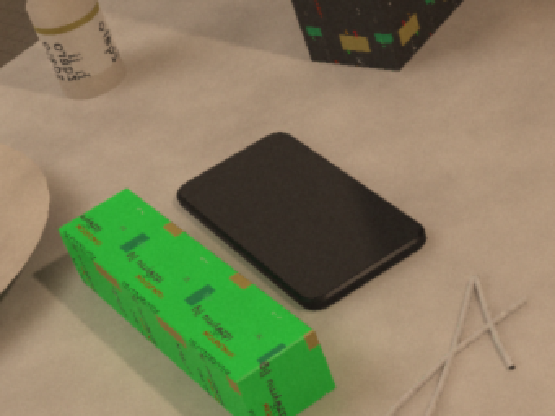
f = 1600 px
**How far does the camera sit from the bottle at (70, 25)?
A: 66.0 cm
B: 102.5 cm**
B

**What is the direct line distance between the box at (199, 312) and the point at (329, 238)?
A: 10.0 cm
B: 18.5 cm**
A

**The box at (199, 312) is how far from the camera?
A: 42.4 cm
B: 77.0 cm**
B

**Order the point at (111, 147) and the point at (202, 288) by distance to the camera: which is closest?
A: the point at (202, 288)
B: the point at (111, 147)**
A

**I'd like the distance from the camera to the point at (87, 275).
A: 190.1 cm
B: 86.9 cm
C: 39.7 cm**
B

